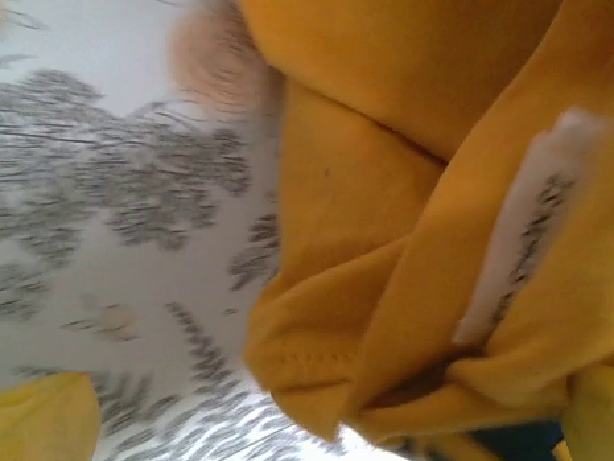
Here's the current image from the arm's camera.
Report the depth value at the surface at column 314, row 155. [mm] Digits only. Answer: 140
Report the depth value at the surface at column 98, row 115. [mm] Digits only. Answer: 158
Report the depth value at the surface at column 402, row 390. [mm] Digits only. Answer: 102
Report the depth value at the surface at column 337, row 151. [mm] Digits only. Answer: 136
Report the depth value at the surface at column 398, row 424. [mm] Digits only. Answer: 97
